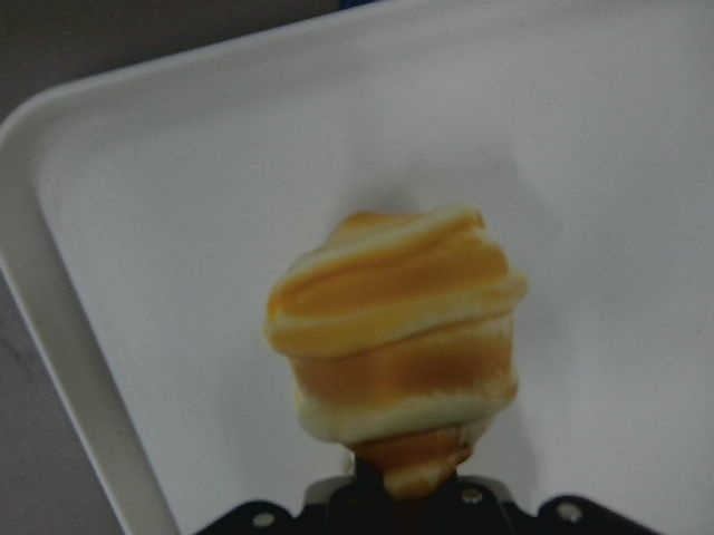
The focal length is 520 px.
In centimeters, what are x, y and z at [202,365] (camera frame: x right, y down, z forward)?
(-4.9, 3.1, 16.3)

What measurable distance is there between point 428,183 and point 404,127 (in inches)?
0.67

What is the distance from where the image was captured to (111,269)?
0.502 ft

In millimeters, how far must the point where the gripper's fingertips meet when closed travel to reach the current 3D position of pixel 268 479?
47

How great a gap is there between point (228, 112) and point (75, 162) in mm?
45

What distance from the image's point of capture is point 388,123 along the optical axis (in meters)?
0.143

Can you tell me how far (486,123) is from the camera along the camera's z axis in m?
0.144

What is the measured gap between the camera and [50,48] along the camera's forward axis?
13.7 cm

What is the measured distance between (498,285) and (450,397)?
2.7cm

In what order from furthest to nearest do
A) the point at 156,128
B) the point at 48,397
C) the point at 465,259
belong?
the point at 48,397 > the point at 156,128 > the point at 465,259

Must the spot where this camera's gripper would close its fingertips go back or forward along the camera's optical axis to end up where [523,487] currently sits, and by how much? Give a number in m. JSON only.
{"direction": "forward", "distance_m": 0.019}

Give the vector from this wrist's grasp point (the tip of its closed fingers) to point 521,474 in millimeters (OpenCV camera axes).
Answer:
(44, 13, 18)

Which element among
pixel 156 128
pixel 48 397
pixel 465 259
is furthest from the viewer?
pixel 48 397

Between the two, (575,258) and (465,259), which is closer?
(465,259)

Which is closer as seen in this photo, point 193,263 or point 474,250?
point 474,250

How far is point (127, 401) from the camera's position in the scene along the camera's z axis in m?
0.165

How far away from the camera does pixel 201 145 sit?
0.143 metres

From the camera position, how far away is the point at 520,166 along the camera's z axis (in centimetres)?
14.8

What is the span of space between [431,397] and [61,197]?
115mm

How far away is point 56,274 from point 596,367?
0.552ft

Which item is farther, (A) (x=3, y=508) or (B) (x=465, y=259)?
(A) (x=3, y=508)

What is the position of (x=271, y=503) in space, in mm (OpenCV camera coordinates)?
(-18, 50, 109)

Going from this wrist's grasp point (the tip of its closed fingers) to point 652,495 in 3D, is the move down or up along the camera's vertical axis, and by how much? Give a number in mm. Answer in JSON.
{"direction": "down", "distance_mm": 23}

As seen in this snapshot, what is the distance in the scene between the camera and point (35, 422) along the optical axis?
0.169m

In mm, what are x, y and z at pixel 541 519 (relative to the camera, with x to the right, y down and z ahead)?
(37, 51, 105)

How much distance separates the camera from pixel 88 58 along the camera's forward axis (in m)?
0.138

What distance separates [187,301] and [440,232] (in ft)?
0.267
